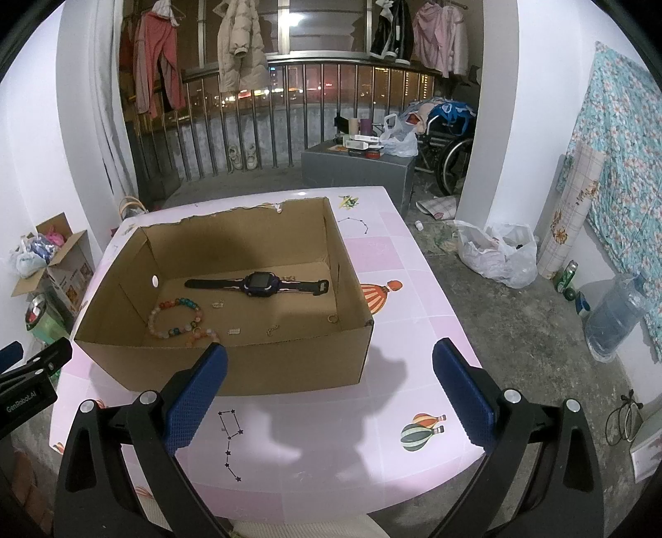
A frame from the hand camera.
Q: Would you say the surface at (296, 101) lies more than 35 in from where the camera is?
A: yes
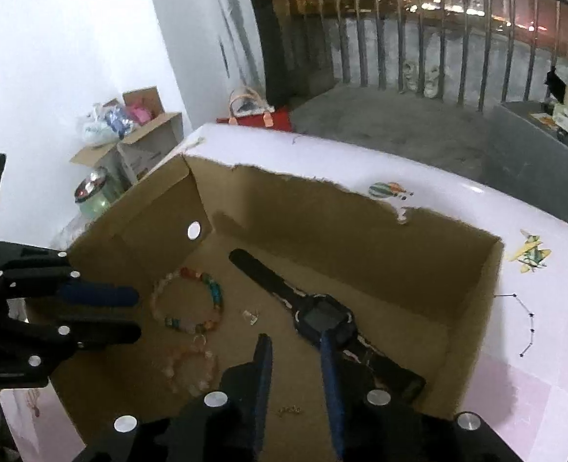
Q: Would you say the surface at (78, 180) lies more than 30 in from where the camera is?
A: yes
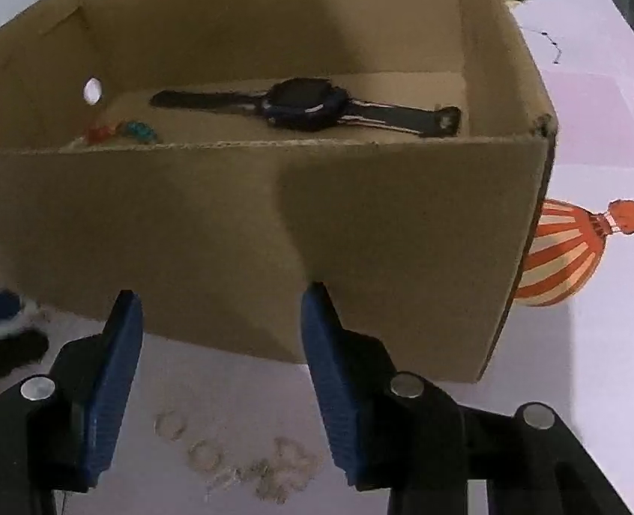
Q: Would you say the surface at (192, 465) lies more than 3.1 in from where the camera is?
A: yes
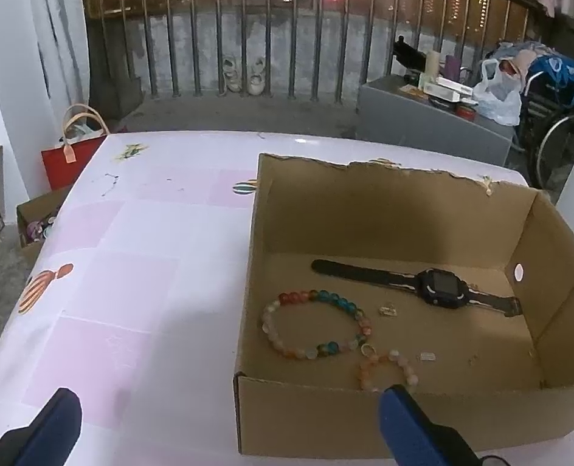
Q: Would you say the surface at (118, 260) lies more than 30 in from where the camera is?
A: no
